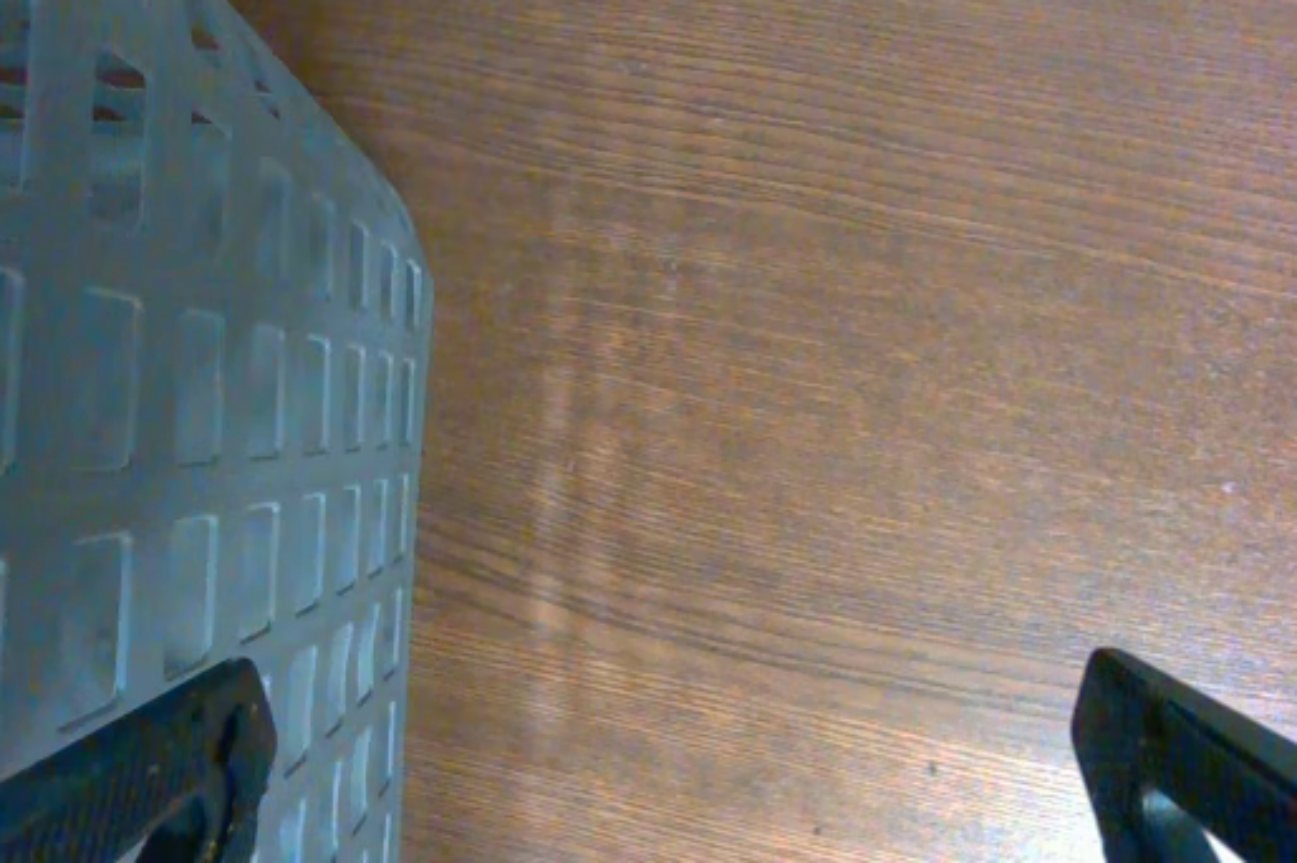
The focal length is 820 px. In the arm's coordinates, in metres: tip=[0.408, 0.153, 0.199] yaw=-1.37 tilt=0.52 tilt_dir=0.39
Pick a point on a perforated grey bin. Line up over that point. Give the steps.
Perforated grey bin: at (99, 384)
Where the gripper would land: (736, 531)
Error right in the picture ≈ -0.083 m
Error up in the picture ≈ 0.037 m
Picture right, in the arm's axes = (cos(yaw), sin(yaw)) = (cos(-1.37), sin(-1.37)) = (0.199, -0.980)
Picture up, in the arm's axes = (-sin(yaw), cos(yaw)) = (0.980, 0.199)
Move = error right · picture right + error up · picture up = -0.083 · (0.199, -0.980) + 0.037 · (0.980, 0.199) = (0.020, 0.089) m
Target = tip + move = (0.408, 0.153) + (0.020, 0.089) = (0.428, 0.242) m
Distance to move = √(0.020² + 0.089²) = 0.091 m
Lined up before moving (within 0.02 m)? 0.091 ≥ 0.02, so no
